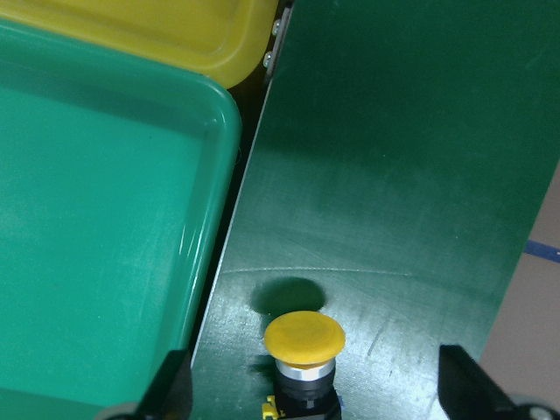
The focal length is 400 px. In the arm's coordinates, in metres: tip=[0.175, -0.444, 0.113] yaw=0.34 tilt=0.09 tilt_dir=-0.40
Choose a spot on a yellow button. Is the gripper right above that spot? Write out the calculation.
Yellow button: at (302, 337)
Going straight down, the gripper lands at: (299, 312)
Gap right in the image ≈ 0.000 m
Gap up in the image ≈ -0.009 m
Image right, in the arm's axes = (cos(yaw), sin(yaw)) = (cos(0.34), sin(0.34)) = (0.943, 0.333)
Image up, in the arm's axes = (-sin(yaw), cos(yaw)) = (-0.333, 0.943)
Move = gap right × image right + gap up × image up = 0.000 × (0.943, 0.333) + (-0.009) × (-0.333, 0.943) = (0.003, -0.008) m
Target = tip + move = (0.175, -0.444) + (0.003, -0.008) = (0.178, -0.452) m
Distance to move = √(0.003² + (-0.008)²) = 0.009 m
Lined up (within 0.02 m)? 0.009 < 0.02, so yes
